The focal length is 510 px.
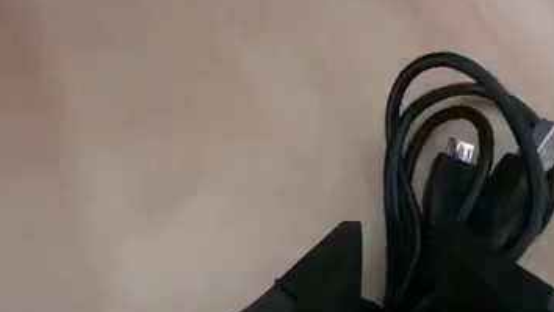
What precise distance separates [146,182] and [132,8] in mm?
67

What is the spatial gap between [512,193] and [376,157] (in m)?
0.042

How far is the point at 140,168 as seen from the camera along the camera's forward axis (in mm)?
165

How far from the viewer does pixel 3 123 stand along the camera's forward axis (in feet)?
0.579

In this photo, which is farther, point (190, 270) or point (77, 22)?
point (77, 22)

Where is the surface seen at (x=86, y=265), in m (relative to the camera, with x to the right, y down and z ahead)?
(-0.053, 0.031, 0.153)

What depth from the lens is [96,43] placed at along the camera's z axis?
0.609ft

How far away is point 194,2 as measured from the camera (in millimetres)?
187

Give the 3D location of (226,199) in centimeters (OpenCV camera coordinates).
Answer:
(-1.5, 1.3, 15.7)

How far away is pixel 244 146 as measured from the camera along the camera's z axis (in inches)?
6.44

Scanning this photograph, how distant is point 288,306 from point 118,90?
129 mm

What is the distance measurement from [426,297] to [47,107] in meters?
0.134

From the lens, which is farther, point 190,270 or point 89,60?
point 89,60

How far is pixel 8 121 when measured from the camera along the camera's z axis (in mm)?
177

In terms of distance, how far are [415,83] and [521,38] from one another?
48 mm

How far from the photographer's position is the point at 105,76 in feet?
0.591

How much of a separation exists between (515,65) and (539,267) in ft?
0.228

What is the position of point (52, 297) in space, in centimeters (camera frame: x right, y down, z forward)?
(-6.1, 3.9, 15.1)

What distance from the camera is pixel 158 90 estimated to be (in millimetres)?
176

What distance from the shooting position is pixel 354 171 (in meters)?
0.154
